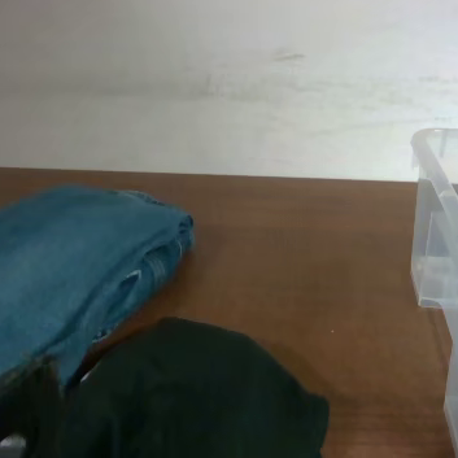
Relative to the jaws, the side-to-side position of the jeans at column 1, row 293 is 19 cm left.
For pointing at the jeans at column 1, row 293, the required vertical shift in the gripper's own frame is down.
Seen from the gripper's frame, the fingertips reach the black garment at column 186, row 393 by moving 5 cm left, 13 cm down and 11 cm forward.
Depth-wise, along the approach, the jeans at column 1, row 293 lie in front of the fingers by 18 cm.
